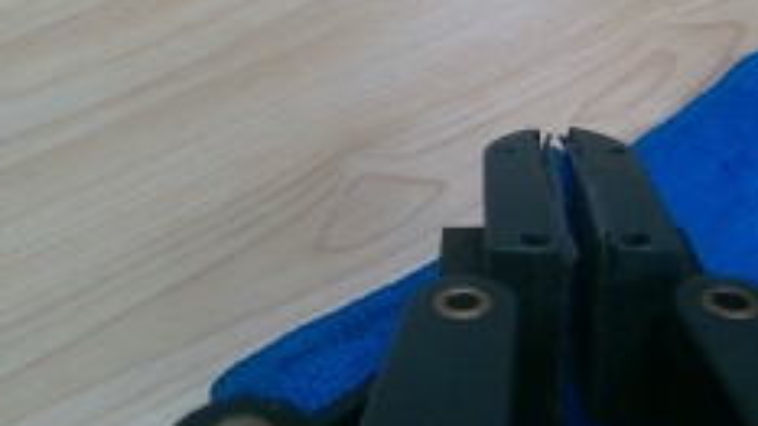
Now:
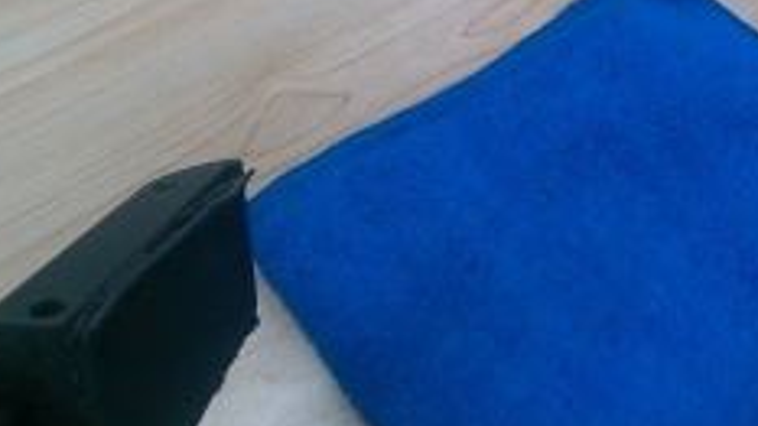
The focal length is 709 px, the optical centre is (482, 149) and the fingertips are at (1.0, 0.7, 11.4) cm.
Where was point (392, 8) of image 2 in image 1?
[494, 80]
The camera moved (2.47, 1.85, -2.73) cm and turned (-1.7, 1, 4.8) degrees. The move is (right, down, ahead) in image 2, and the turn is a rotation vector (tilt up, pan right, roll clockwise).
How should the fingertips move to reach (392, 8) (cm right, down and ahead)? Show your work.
Same point in image 1: (494, 80)
Lens distortion: small
With the camera's turn undone = (494, 80) rotated by (1.7, -1, -4.8) degrees = (475, 58)
Disparity in x = 475 - 392 = 83 px
Pixels from centre = 475 - 482 = -7 px
Depth = (focal length * move right - pixels from centre * move ahead) / disparity = (709 * 2.47 - (-7) * (-2.73)) / 83 = (1751.23 - 19.11) / 83 = 1732.12 / 83 = 20.9 cm
Right of the camera = (x - centre x) * depth / focal length = (392 - 482) * 20.9 / 709 = -2.7 cm
Down from the camera = (y - centre y) * depth / focal length = (8 - 149) * 20.9 / 709 = -4.2 cm
Offset = (right, down, depth) - fingertips = (-2.7, -4.2, 20.9) - (1.0, 0.7, 11.4) = (-3.7, -4.9, 9.5) cm
If I closed now, would that point be between the fingertips? no
